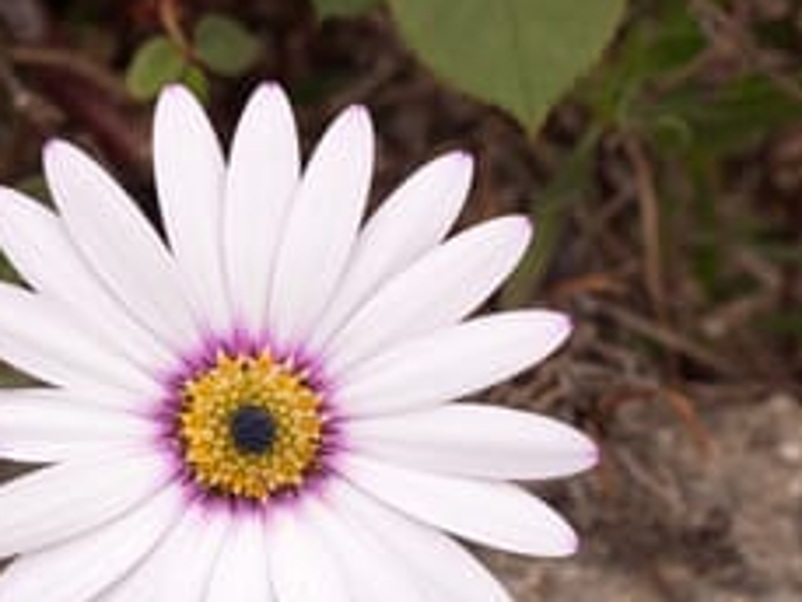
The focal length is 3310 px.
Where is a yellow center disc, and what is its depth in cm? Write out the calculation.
Position in the image: (250, 428)
Edges: (194, 376), (302, 481)
Apparent size = sqrt((302 - 194)**2 + (481 - 376)**2) = 151 px
True size ~ 1.3 cm
Distance from the camera = focal length * true size / apparent size = 3310 * 1.3 / 151 = 28.5 cm
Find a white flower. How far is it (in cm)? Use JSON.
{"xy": [246, 428], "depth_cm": 28.3}
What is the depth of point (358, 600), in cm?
27.5
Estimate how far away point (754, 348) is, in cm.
39.9
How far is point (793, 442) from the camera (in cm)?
36.2
